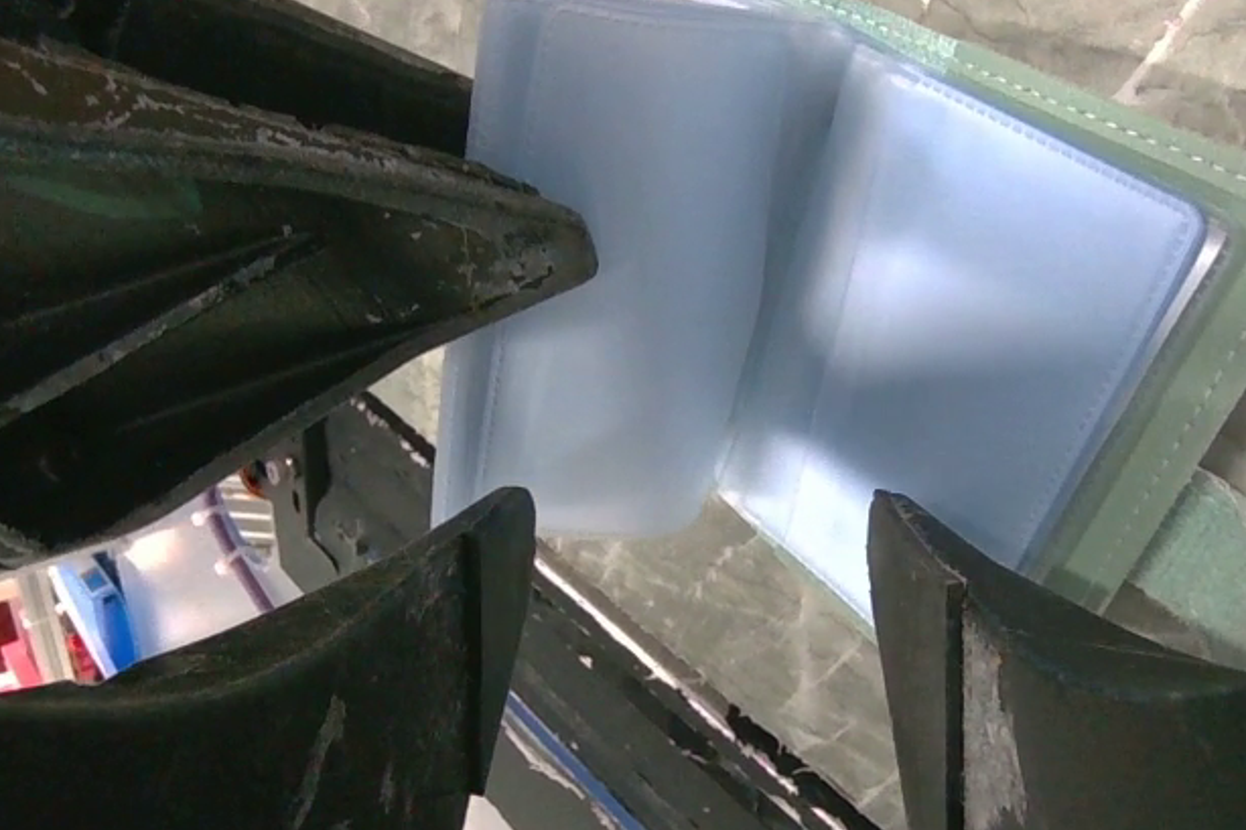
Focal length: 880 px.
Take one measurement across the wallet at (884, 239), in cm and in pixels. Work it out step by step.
Actual size ≈ 10.3 cm
Opposite edges: (810, 566), (930, 36)
Size in pixels = sqrt((930 - 810)^2 + (566 - 36)^2) = 543 px
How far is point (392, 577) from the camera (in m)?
0.102
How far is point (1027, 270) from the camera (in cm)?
13.2
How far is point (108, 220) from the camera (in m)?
0.094
